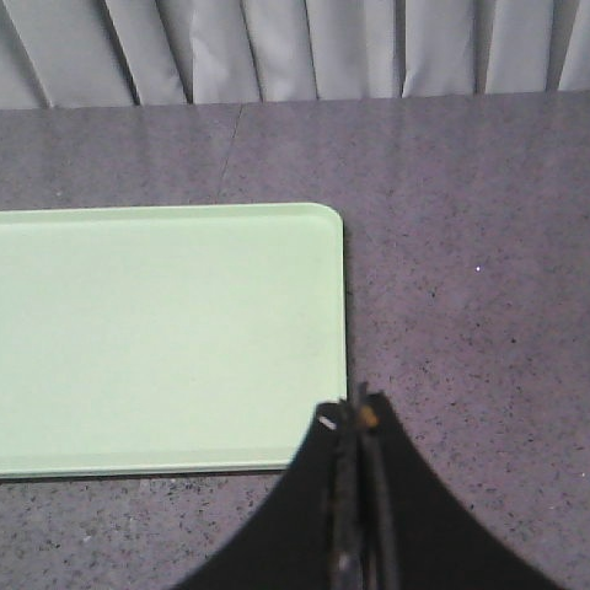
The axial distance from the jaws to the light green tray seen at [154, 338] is 0.285 meters.
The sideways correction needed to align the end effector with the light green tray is 0.137 meters to the left.
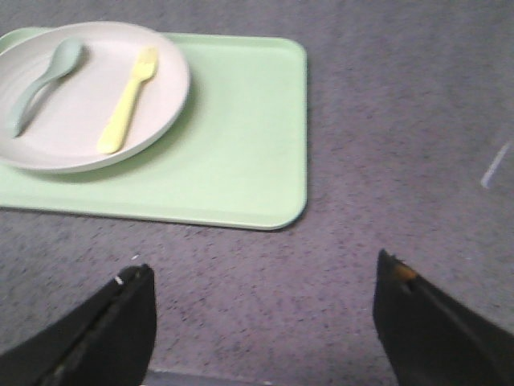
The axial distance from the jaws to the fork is 0.285 meters.
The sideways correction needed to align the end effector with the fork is 0.147 meters to the left.
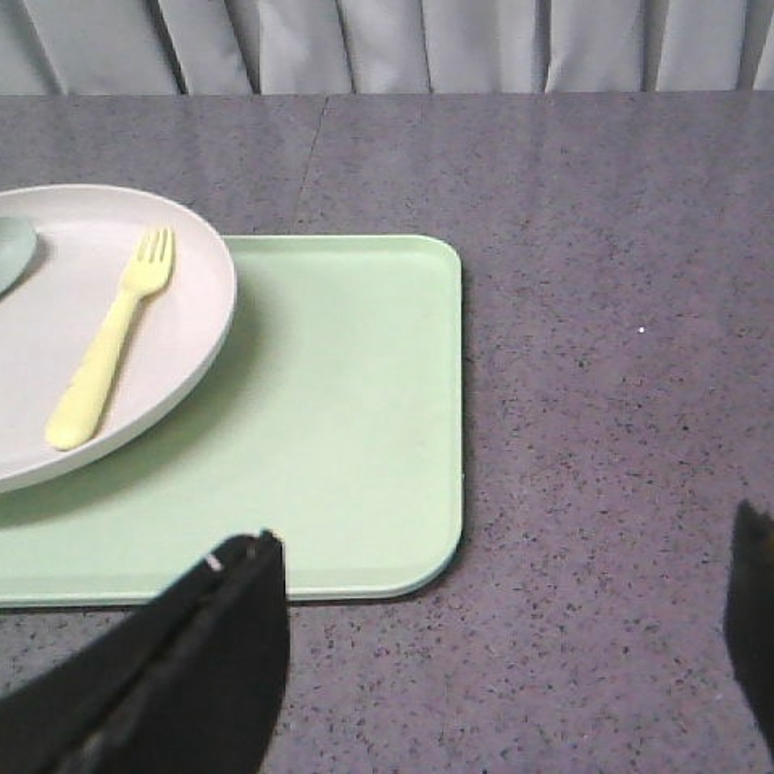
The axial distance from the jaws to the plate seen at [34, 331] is 0.342 meters.
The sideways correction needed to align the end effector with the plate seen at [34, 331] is 0.268 meters to the left.
